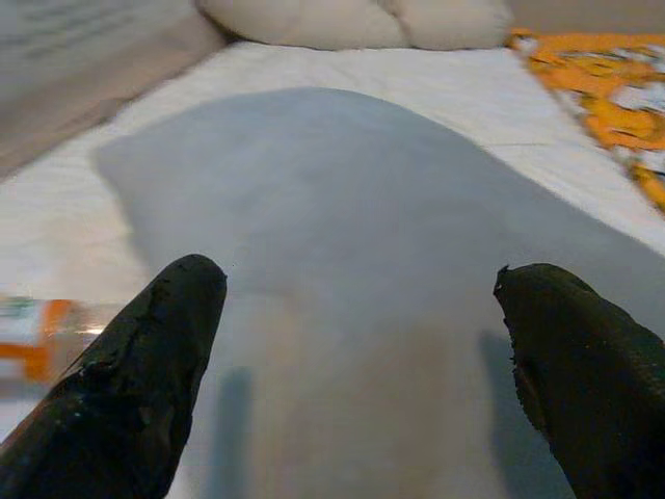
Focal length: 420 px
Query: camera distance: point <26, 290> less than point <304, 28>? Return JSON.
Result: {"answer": true}
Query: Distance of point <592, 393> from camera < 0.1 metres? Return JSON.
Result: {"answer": true}
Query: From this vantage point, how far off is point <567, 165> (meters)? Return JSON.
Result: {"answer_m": 0.516}
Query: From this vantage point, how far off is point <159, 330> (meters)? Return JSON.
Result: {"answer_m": 0.071}
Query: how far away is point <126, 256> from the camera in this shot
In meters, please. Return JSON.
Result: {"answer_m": 0.367}
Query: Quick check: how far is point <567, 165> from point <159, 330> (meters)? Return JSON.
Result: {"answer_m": 0.560}
